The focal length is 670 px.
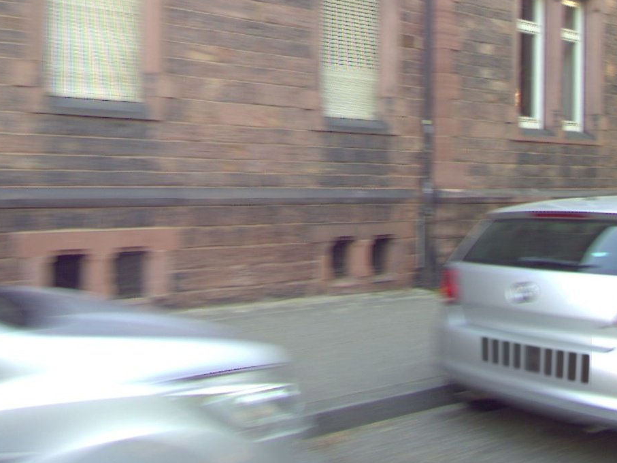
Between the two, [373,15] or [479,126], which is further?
[479,126]

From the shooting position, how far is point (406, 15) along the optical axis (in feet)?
27.6

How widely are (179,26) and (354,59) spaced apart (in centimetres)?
251

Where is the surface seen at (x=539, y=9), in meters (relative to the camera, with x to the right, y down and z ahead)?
(3.26, -3.10, 10.14)

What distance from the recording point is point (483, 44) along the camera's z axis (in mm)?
9060

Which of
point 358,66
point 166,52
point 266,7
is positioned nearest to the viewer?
point 166,52

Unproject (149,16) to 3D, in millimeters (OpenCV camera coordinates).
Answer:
(-1524, -1991, 6163)

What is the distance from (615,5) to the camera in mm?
11100

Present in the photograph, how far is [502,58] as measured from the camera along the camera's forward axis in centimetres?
929

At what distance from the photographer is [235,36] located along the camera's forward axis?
6.83m

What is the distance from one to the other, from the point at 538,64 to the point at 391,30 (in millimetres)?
2896

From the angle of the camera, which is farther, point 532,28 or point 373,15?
point 532,28

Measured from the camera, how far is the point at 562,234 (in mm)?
4212

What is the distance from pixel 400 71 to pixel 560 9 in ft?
13.3

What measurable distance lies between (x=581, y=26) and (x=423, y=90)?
12.0 ft

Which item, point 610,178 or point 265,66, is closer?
point 265,66

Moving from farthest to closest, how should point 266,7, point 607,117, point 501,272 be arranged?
point 607,117 > point 266,7 > point 501,272

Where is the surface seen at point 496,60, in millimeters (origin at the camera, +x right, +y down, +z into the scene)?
(2443, -2181, 9264)

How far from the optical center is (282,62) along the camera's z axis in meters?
7.20

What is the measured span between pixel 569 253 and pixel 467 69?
5299mm

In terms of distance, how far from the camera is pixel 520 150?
9.66 metres

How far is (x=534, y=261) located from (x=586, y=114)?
7446 mm

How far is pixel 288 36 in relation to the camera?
287 inches
